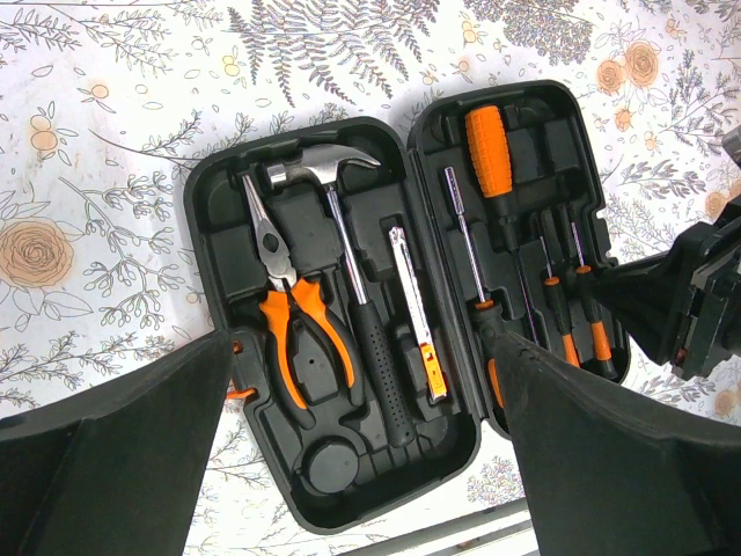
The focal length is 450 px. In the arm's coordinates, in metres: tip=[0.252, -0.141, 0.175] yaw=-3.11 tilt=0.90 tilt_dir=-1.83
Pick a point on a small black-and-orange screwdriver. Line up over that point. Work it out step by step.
Small black-and-orange screwdriver: at (557, 301)
Spot straight below the gripper: (290, 308)
Error right in the image ≈ 0.206 m
Error up in the image ≈ -0.001 m
Image right, in the arm's axes = (cos(yaw), sin(yaw)) = (cos(-3.11), sin(-3.11)) = (-1.000, -0.032)
Image up, in the arm's axes = (-sin(yaw), cos(yaw)) = (0.032, -1.000)
Move = error right × image right + error up × image up = 0.206 × (-1.000, -0.032) + (-0.001) × (0.032, -1.000) = (-0.206, -0.006) m
Goal = tip + move = (0.252, -0.141) + (-0.206, -0.006) = (0.046, -0.147) m
Distance to move = √((-0.206)² + (-0.006)²) = 0.206 m
Already lined up (within 0.02 m)? 0.206 ≥ 0.02, so no
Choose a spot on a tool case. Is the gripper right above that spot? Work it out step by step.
Tool case: at (402, 194)
Spot straight below the gripper: (290, 308)
Error right in the image ≈ 0.073 m
Error up in the image ≈ 0.074 m
Image right, in the arm's axes = (cos(yaw), sin(yaw)) = (cos(-3.11), sin(-3.11)) = (-1.000, -0.032)
Image up, in the arm's axes = (-sin(yaw), cos(yaw)) = (0.032, -1.000)
Move = error right × image right + error up × image up = 0.073 × (-1.000, -0.032) + 0.074 × (0.032, -1.000) = (-0.071, -0.076) m
Goal = tip + move = (0.252, -0.141) + (-0.071, -0.076) = (0.181, -0.217) m
Distance to move = √((-0.071)² + (-0.076)²) = 0.104 m
Lined up (within 0.02 m)? 0.104 ≥ 0.02, so no
